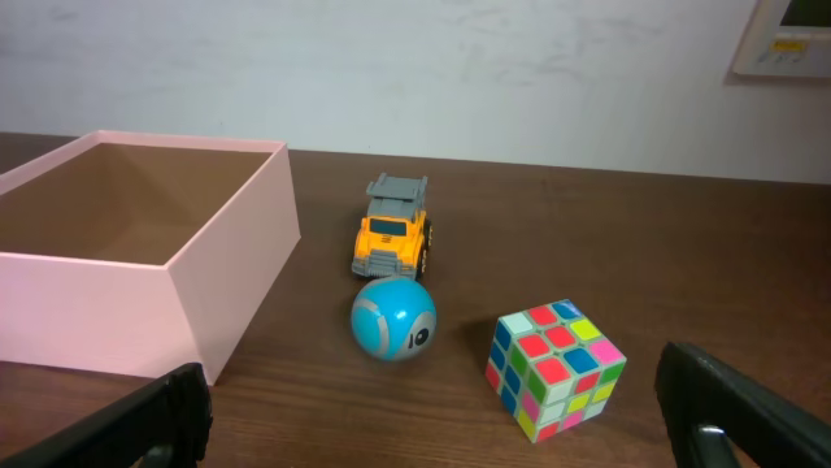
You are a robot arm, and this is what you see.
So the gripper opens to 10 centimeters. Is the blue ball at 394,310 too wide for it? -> no
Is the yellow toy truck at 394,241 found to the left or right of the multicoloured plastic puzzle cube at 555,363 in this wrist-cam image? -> left
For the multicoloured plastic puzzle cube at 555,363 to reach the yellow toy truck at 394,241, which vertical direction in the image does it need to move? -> up
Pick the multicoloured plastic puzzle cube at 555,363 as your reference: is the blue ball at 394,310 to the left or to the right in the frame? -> left
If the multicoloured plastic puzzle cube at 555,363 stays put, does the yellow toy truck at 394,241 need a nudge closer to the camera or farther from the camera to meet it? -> closer
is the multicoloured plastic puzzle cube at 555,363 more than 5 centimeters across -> yes
